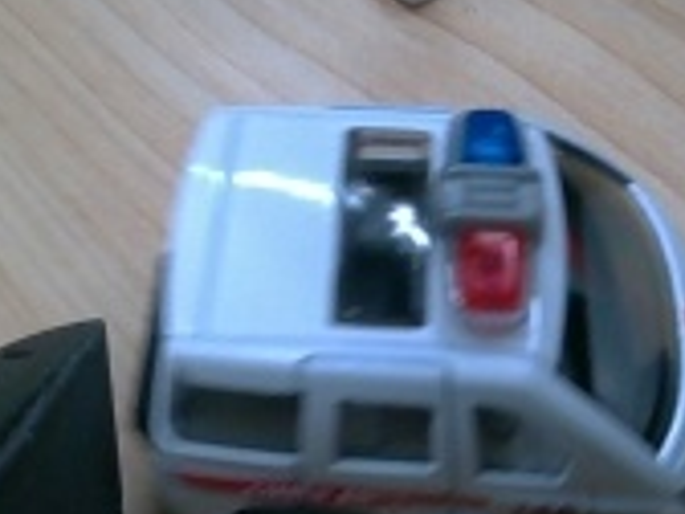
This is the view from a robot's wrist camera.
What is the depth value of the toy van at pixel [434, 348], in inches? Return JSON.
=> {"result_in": 3.1}
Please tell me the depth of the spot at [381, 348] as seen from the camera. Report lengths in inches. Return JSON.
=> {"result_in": 3.2}
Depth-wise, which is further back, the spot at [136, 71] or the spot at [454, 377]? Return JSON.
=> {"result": "spot at [136, 71]"}
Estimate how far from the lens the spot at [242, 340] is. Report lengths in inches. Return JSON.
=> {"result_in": 3.4}
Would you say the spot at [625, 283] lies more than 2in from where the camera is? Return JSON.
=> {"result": true}
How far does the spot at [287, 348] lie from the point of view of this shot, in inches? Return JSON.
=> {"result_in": 3.4}
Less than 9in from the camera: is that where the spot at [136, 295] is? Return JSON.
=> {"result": true}
